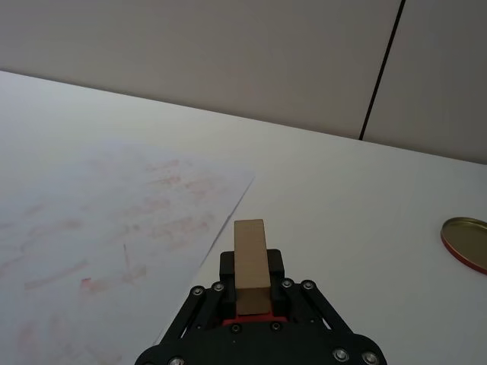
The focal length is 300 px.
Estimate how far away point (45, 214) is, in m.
0.283
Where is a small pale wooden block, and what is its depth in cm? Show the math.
Position in the image: (250, 262)
Endpoints: (249, 220), (254, 315)
Size in the image = √((254 - 249)² + (315 - 220)²) = 95 px
Actual size ≈ 5.3 cm
Distance from the camera = focal length · actual size / size in the image = 300 · 5.3 / 95 = 16.7 cm
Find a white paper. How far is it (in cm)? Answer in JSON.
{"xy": [98, 206], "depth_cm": 29.5}
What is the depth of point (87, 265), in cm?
24.1
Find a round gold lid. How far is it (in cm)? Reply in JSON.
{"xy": [465, 242], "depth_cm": 27.6}
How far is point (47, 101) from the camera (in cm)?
47.7
